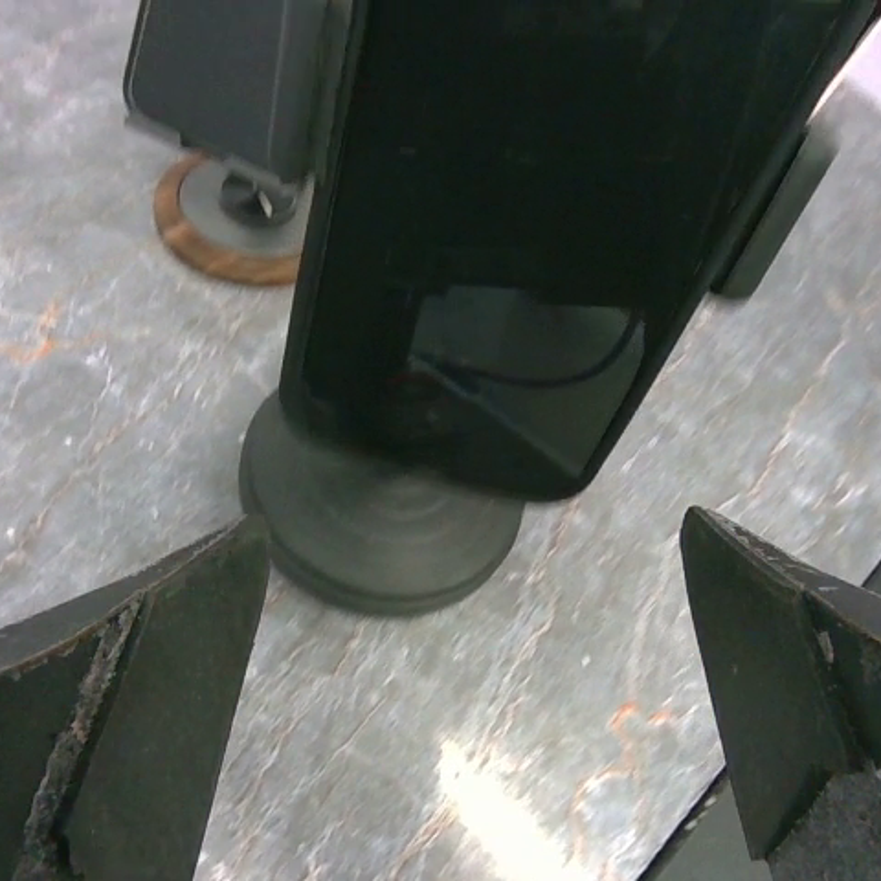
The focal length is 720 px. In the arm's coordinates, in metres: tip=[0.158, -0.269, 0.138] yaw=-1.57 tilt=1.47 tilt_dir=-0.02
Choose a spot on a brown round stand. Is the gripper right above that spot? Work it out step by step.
Brown round stand: pixel (226, 248)
Going straight down, the gripper lands at: (387, 693)
Error right in the image ~ -0.090 m
Error up in the image ~ 0.186 m
Image right, in the arm's axes = (cos(yaw), sin(yaw)) = (cos(-1.57), sin(-1.57)) = (0.001, -1.000)
Image up, in the arm's axes = (-sin(yaw), cos(yaw)) = (1.000, 0.001)
Move = error right * image right + error up * image up = -0.090 * (0.001, -1.000) + 0.186 * (1.000, 0.001) = (0.186, 0.090) m
Target = tip + move = (0.158, -0.269) + (0.186, 0.090) = (0.344, -0.179) m
Length of the move = sqrt(0.186**2 + 0.090**2) = 0.207 m
Lined up (within 0.02 m)? 0.207 >= 0.02, so no
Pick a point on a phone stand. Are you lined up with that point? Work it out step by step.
Phone stand: pixel (382, 540)
Going straight down, the gripper lands at: (387, 693)
Error right in the image ~ -0.008 m
Error up in the image ~ 0.048 m
Image right, in the arm's axes = (cos(yaw), sin(yaw)) = (cos(-1.57), sin(-1.57)) = (0.001, -1.000)
Image up, in the arm's axes = (-sin(yaw), cos(yaw)) = (1.000, 0.001)
Move = error right * image right + error up * image up = -0.008 * (0.001, -1.000) + 0.048 * (1.000, 0.001) = (0.048, 0.008) m
Target = tip + move = (0.158, -0.269) + (0.048, 0.008) = (0.206, -0.261) m
Length of the move = sqrt(0.048**2 + 0.008**2) = 0.049 m
Lined up (within 0.02 m)? 0.049 >= 0.02, so no
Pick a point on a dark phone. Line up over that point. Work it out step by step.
Dark phone: pixel (529, 211)
Going straight down, the gripper lands at: (387, 693)
Error right in the image ~ -0.003 m
Error up in the image ~ 0.040 m
Image right, in the arm's axes = (cos(yaw), sin(yaw)) = (cos(-1.57), sin(-1.57)) = (0.001, -1.000)
Image up, in the arm's axes = (-sin(yaw), cos(yaw)) = (1.000, 0.001)
Move = error right * image right + error up * image up = -0.003 * (0.001, -1.000) + 0.040 * (1.000, 0.001) = (0.040, 0.003) m
Target = tip + move = (0.158, -0.269) + (0.040, 0.003) = (0.198, -0.266) m
Length of the move = sqrt(0.040**2 + 0.003**2) = 0.040 m
Lined up before the move (within 0.02 m)? 0.040 >= 0.02, so no
